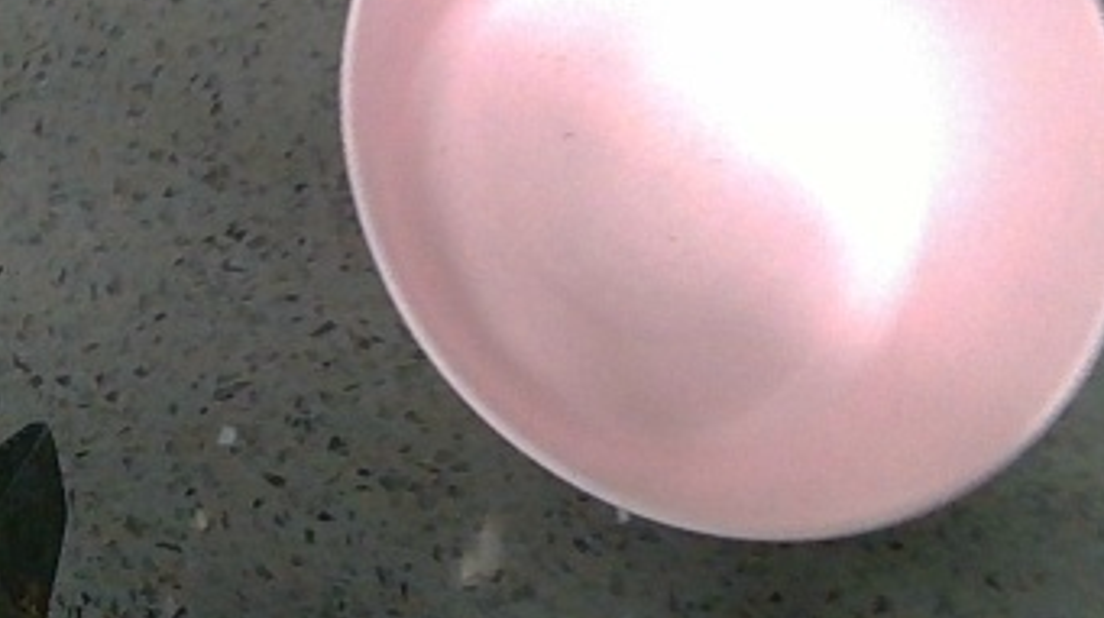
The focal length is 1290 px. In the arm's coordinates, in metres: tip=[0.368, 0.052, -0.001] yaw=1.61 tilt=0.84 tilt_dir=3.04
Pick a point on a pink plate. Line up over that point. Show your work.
Pink plate: at (739, 131)
Spot straight below the gripper: (400, 515)
Error right in the image ≈ 0.057 m
Error up in the image ≈ 0.066 m
Image right, in the arm's axes = (cos(yaw), sin(yaw)) = (cos(1.61), sin(1.61)) = (-0.039, 0.999)
Image up, in the arm's axes = (-sin(yaw), cos(yaw)) = (-0.999, -0.039)
Move = error right * image right + error up * image up = 0.057 * (-0.039, 0.999) + 0.066 * (-0.999, -0.039) = (-0.068, 0.054) m
Goal = tip + move = (0.368, 0.052) + (-0.068, 0.054) = (0.300, 0.106) m
Length of the move = sqrt((-0.068)^2 + 0.054^2) = 0.087 m
Lined up before the move (within 0.02 m)? 0.087 >= 0.02, so no
